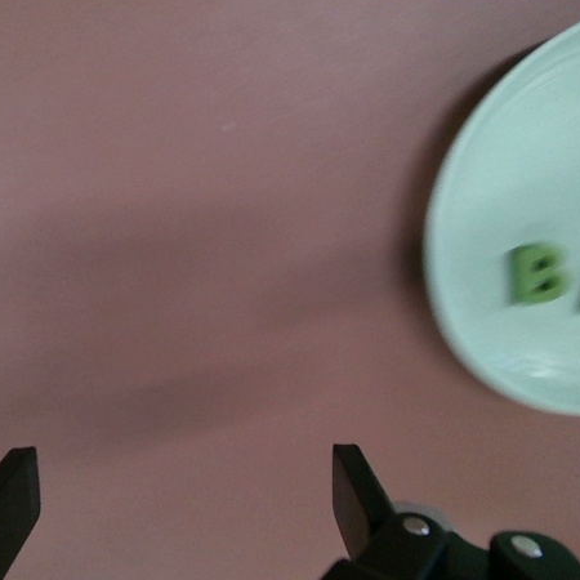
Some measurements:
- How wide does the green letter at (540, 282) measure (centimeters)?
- Around 2.5 cm
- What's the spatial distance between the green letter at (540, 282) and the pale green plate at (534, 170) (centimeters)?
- Around 5.8 cm
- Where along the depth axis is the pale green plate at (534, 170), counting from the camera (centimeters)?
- Around 24.7 cm
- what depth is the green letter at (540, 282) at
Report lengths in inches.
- Around 10.2 in
